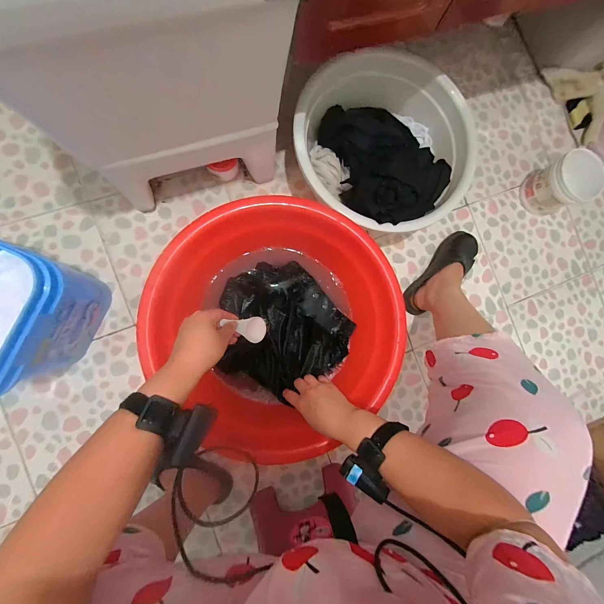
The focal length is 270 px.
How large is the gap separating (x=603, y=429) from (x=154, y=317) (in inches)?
43.60

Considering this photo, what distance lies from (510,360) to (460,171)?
1.365 feet

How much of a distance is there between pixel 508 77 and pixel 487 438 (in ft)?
3.400

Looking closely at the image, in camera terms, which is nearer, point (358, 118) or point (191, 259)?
point (191, 259)

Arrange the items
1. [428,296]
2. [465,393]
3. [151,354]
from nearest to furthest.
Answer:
[465,393], [151,354], [428,296]

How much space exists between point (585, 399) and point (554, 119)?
0.816 meters

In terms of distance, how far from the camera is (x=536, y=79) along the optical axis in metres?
0.808

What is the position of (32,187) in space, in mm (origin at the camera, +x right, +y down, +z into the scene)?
(-616, -262, 629)

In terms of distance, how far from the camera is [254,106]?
17.38 inches

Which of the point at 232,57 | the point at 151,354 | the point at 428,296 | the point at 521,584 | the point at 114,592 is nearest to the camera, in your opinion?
the point at 521,584

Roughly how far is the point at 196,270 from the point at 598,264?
3.596 feet

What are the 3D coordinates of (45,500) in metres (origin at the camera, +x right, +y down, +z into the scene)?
(-0.222, 0.171, 0.237)

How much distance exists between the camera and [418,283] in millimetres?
704

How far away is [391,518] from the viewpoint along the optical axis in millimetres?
397

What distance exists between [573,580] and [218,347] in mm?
406

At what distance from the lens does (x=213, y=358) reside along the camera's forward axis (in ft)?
1.227

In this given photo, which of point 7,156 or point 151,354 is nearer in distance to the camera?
point 151,354

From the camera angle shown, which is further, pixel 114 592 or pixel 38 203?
pixel 38 203

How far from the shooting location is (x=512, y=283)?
768 mm

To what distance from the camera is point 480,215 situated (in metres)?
0.763

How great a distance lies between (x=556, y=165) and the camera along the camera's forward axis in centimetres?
68.4

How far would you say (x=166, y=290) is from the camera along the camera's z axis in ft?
1.611

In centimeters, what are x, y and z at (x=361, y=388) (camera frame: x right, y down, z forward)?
(12.6, 18.2, 57.8)
